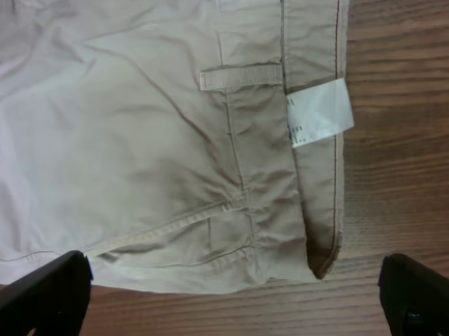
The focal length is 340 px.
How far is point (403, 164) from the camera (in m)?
0.234
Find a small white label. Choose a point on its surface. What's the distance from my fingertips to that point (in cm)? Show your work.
Where the fingertips would meet: pixel (233, 271), depth ≈ 9.5 cm
Small white label: pixel (321, 113), depth ≈ 23.2 cm
Forward = object depth - fingertip depth = 23.2 - 9.5 = 13.7 cm
Right of the fingertips ≈ 6.1 cm
Down from the fingertips ≈ -5.9 cm
Distance = √(forward² + right² + down²) = √(13.7² + 6.1² + (-5.9)²) = 16.1 cm
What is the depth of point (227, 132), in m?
0.246
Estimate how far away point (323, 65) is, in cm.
22.3
